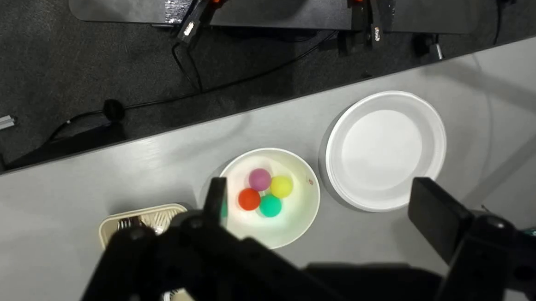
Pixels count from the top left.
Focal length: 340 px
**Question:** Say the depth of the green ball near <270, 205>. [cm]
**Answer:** Estimated at 60.3 centimeters.

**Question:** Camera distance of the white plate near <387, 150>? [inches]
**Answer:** 24.8 inches or so.

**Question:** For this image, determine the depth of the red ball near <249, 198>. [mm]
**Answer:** It's 601 millimeters away.

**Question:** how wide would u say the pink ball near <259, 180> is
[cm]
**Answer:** 4.1 centimeters

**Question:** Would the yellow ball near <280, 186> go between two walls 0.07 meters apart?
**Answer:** yes

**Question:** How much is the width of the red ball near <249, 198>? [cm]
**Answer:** Approximately 4.1 centimeters.

